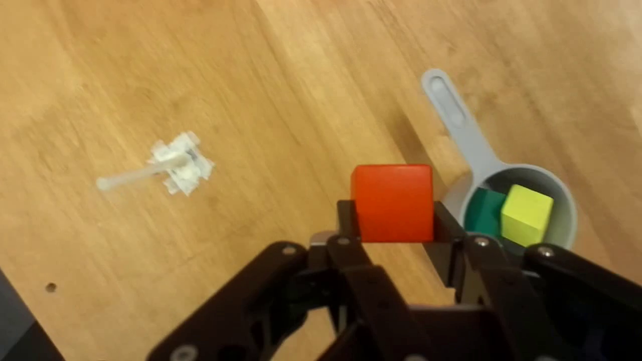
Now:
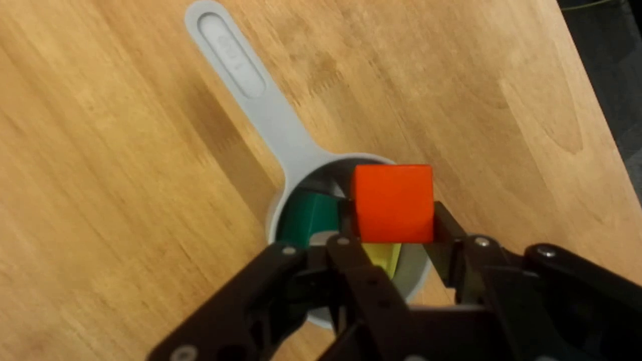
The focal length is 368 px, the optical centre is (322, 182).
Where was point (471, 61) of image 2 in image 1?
[606, 93]
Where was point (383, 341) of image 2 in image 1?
on the gripper
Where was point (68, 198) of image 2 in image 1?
[321, 186]
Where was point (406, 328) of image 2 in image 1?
on the gripper
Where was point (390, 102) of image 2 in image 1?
[537, 125]
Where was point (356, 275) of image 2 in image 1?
on the gripper
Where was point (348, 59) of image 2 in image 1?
[506, 95]
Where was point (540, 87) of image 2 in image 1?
out of view
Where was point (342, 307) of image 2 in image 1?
on the gripper
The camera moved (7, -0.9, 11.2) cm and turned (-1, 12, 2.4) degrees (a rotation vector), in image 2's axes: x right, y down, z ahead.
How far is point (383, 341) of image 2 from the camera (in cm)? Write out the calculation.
Same point in image 1: it moves with the camera, so can't triangulate
Depth ≈ 7.4 cm
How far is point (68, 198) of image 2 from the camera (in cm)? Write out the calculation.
Same point in image 1: (321, 186)
Lens distortion: small
With the camera's turn undone = (321, 186) rotated by (1, -12, -2.4) degrees = (243, 181)
Parallax in x = 243 - 68 = 175 px
Pixels from centre = 243 - 322 = -79 px
Depth = (focal length * move right - pixels from centre * move ahead) / parallax = (368 * 7 - (-79) * 11.2) / 175 = (2576 - (-884.8)) / 175 = 3460.8 / 175 = 19.8 cm
